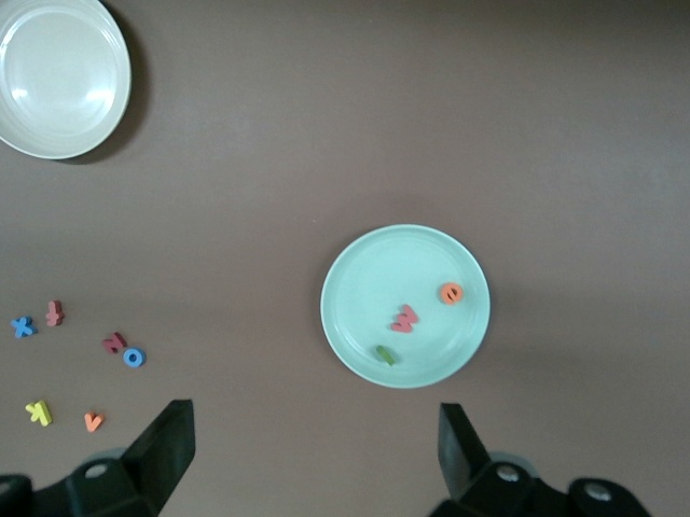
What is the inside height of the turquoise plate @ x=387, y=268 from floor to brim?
approx. 20 millimetres
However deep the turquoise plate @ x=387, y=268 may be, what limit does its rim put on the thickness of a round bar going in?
approx. 189 millimetres
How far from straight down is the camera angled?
approx. 9°
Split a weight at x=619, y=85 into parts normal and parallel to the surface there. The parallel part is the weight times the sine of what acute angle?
approx. 0°
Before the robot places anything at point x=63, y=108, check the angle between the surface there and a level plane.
approx. 1°
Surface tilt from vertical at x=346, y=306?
approx. 78°
